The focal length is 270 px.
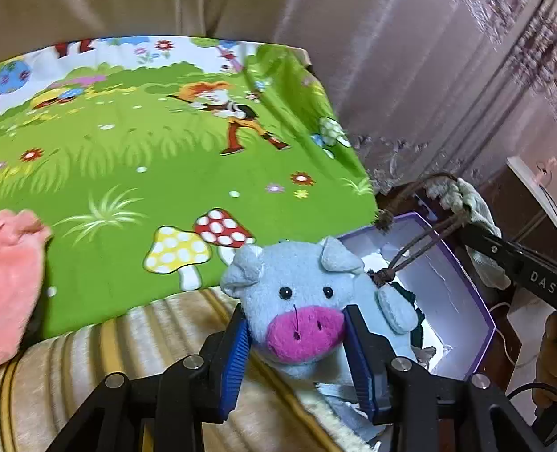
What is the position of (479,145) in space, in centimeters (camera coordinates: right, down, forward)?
(116.9, -49.6, 125.0)

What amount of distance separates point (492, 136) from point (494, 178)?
1.070ft

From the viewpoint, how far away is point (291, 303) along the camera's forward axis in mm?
107

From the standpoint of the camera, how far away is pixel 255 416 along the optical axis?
117 mm

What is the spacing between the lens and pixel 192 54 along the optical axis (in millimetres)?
549

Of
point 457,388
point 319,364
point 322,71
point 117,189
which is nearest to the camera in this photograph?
point 457,388

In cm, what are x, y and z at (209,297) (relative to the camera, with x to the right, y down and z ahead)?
(-5.6, 5.6, 20.8)

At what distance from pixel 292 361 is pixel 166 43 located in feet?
2.333

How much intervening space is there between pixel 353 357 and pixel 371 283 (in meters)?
0.051

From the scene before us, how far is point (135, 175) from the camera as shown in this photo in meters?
0.290

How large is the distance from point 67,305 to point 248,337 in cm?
18.6

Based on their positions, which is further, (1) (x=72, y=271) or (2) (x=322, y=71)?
(2) (x=322, y=71)

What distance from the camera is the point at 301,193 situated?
0.358m

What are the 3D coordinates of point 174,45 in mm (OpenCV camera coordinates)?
(-260, -442, 530)

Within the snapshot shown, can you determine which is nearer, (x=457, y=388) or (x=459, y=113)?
(x=457, y=388)

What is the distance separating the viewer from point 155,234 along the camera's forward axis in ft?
0.824

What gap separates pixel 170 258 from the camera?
24.1cm

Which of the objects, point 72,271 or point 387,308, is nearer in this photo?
point 387,308

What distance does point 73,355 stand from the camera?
0.117 m

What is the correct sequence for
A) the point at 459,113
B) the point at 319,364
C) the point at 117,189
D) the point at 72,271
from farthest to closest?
the point at 459,113 → the point at 117,189 → the point at 72,271 → the point at 319,364

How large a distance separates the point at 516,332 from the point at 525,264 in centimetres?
174.9

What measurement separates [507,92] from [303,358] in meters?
1.729

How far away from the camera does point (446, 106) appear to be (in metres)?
0.932
